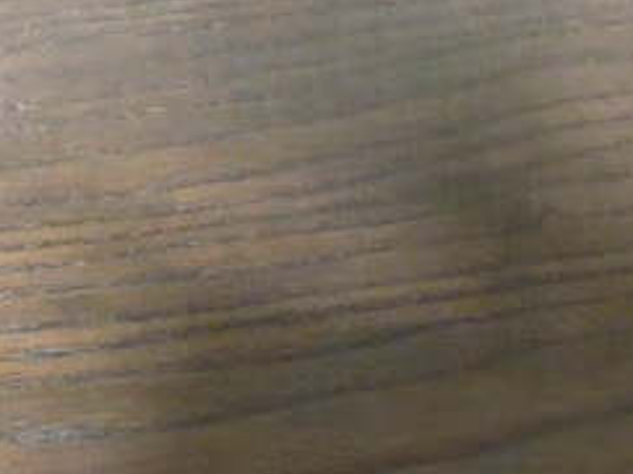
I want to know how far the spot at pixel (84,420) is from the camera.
17.8 centimetres
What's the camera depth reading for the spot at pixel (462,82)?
21.4 centimetres
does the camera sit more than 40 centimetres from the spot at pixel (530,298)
No
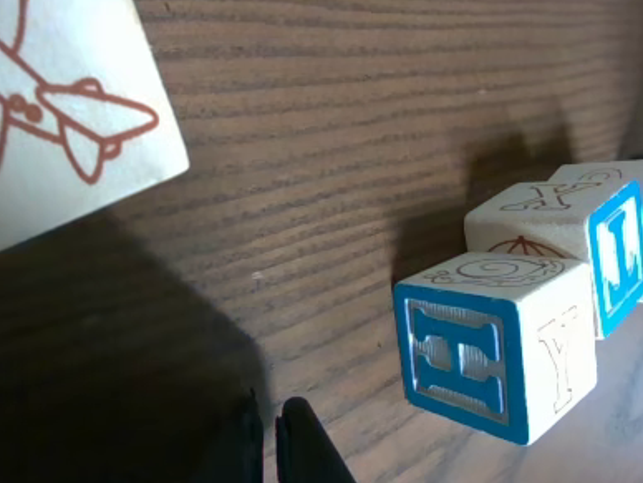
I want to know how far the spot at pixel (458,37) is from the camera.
13.7 centimetres
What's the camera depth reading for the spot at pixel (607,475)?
21.1 centimetres
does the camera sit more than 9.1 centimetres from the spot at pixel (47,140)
No
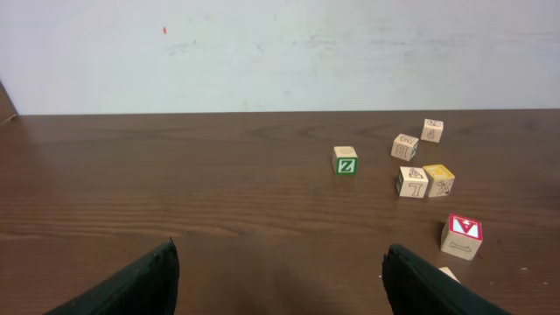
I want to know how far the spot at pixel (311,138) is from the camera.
50.6 centimetres
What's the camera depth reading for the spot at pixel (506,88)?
59.0 centimetres
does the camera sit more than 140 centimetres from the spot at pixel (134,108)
No
